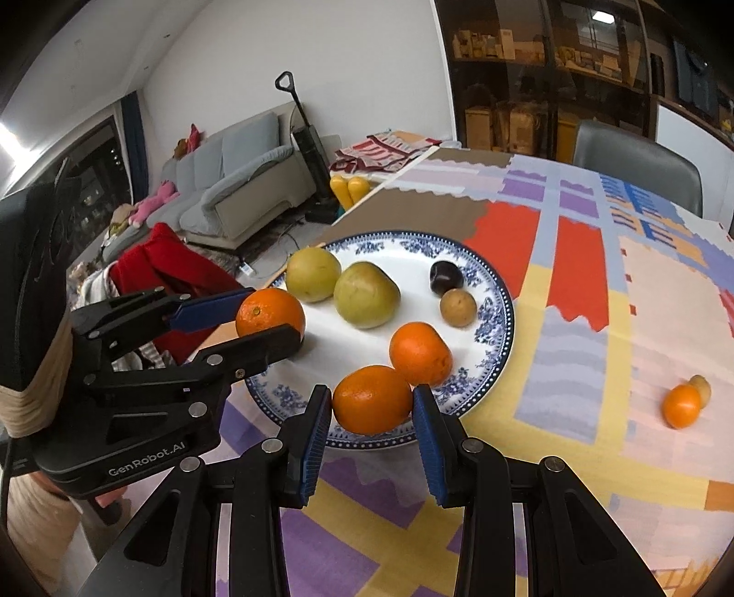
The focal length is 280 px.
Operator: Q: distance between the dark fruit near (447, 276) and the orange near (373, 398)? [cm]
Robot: 13.4 centimeters.
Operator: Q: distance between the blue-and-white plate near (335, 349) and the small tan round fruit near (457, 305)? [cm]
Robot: 9.5 centimeters.
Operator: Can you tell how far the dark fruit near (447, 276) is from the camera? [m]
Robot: 0.213 meters.
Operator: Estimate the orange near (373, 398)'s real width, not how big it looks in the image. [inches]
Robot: 1.3 inches.
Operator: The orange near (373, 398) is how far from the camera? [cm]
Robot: 11.0 centimeters.
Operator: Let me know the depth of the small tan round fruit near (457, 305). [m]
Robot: 0.191 meters.
